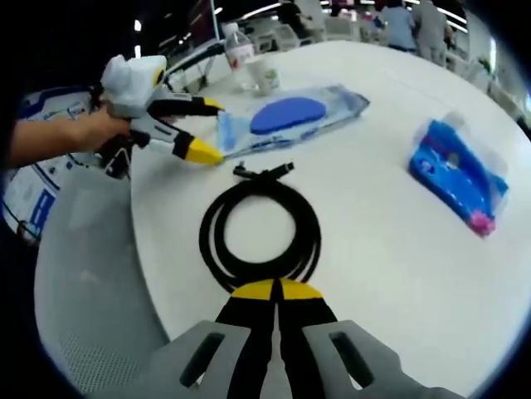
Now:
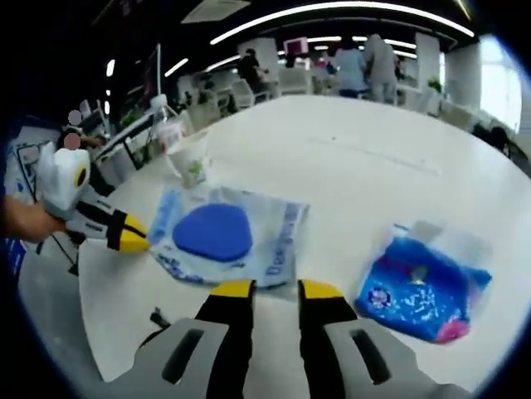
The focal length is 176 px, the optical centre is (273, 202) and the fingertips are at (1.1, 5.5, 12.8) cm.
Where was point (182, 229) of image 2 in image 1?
[261, 116]
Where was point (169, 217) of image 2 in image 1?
[245, 117]
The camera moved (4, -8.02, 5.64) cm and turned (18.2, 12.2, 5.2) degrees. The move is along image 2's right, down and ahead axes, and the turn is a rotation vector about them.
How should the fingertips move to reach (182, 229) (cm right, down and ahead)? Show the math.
Same point in image 1: (261, 116)
Lens distortion: too large to triangulate
Depth: about 20.4 cm
Right of the camera: about -11.8 cm
Down from the camera: about 3.4 cm
From the fingertips = (right, down, depth) - fingertips = (-11.8, 3.4, 20.4) - (1.1, 5.5, 12.8) = (-12.9, -2.1, 7.6) cm
Between the fingers? no
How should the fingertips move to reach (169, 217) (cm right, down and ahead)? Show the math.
Same point in image 1: (245, 117)
Lens distortion: too large to triangulate
Depth: about 22.4 cm
Right of the camera: about -15.1 cm
Down from the camera: about 2.1 cm
From the fingertips = (right, down, depth) - fingertips = (-15.1, 2.1, 22.4) - (1.1, 5.5, 12.8) = (-16.2, -3.4, 9.6) cm
Between the fingers? no
